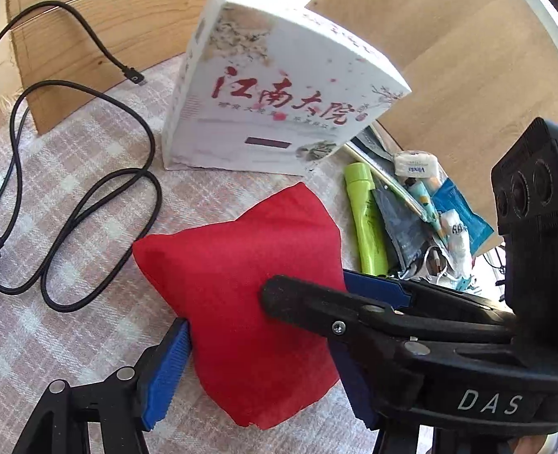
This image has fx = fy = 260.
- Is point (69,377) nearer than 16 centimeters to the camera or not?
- Yes.
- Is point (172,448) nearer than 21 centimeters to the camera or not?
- Yes.
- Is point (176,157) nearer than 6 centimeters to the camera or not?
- No.
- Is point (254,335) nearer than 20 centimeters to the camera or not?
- Yes.
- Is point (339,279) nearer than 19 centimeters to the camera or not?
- Yes.
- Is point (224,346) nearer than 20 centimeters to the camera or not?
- Yes.
